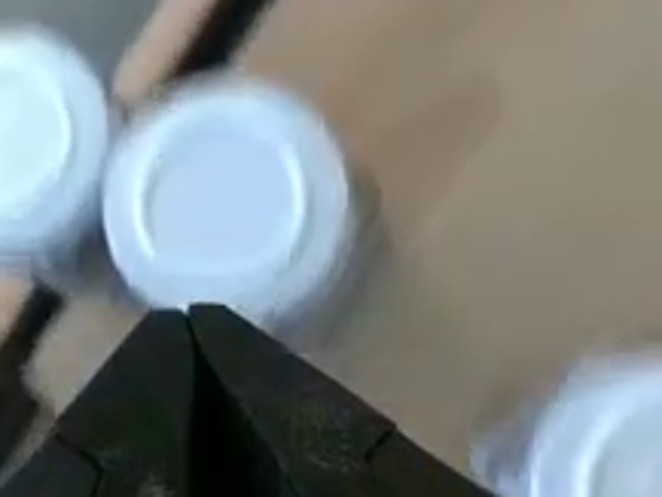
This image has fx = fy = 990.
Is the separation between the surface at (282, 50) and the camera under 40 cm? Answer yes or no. Yes
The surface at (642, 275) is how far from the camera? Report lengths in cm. 27.2
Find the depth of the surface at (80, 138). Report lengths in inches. 7.0
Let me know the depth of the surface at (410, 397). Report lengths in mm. 271
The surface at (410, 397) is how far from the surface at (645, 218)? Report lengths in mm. 74
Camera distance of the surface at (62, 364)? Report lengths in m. 0.281
